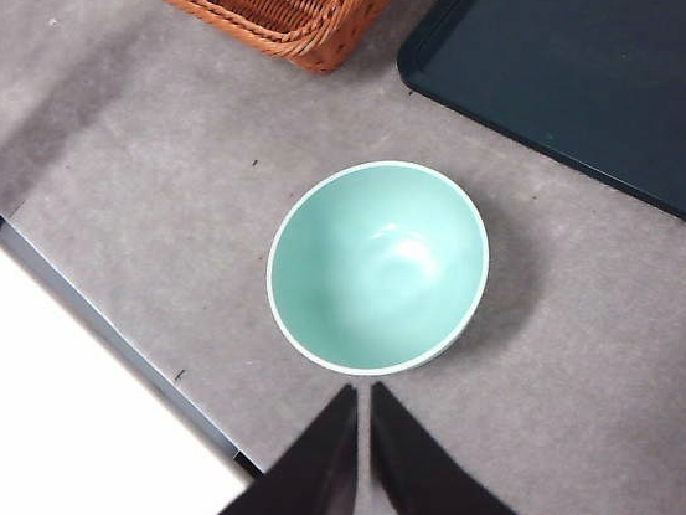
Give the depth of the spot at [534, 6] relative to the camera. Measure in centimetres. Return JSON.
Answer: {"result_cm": 38.4}
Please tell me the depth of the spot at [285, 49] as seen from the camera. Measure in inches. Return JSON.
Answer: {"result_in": 14.2}
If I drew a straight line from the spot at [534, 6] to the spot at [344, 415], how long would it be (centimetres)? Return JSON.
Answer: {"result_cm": 36.9}
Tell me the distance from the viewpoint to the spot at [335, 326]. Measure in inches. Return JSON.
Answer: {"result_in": 13.0}
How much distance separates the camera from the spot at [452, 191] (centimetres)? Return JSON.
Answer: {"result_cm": 29.5}
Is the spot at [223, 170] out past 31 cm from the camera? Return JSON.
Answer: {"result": true}
